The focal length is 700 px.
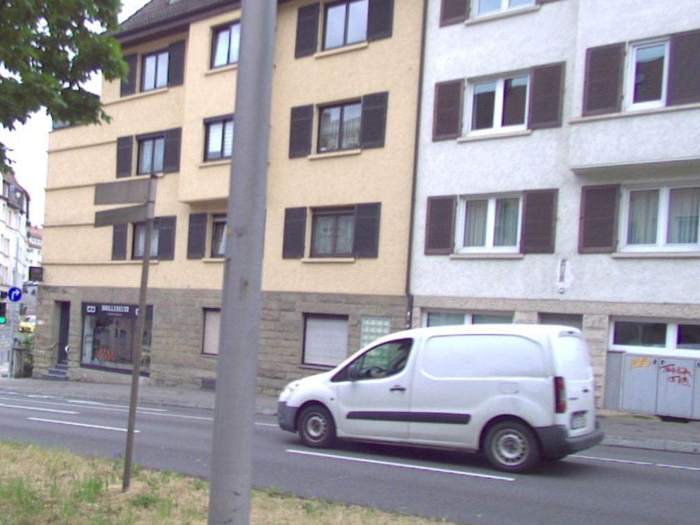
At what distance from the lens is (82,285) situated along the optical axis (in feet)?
85.6

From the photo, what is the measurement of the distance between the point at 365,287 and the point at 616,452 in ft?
40.1

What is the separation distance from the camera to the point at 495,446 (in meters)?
8.74

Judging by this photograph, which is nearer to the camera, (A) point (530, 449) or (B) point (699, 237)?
(A) point (530, 449)

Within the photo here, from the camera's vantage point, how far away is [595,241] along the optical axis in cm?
1743

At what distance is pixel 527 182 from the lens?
18.3m

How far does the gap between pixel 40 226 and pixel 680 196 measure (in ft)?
73.1

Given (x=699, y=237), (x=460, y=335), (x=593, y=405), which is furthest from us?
(x=699, y=237)

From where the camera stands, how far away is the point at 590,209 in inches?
689

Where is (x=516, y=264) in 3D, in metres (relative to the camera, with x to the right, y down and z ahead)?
(3.92, 0.09, 18.20)

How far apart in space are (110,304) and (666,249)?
1766 cm

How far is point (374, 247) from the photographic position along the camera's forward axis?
2011 centimetres

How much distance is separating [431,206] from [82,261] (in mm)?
14203

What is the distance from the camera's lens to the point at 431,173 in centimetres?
1952

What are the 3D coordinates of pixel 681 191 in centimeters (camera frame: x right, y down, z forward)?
(707, -145, 1727)

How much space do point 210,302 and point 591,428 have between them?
52.2 feet

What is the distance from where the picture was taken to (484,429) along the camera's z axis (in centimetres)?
883

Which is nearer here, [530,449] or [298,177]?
[530,449]

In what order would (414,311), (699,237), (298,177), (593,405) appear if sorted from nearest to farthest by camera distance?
(593,405) < (699,237) < (414,311) < (298,177)

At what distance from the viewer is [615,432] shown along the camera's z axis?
8.18m

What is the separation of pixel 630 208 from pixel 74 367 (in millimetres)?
19392

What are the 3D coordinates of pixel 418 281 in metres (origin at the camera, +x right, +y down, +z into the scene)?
(1.73, 0.51, 19.37)
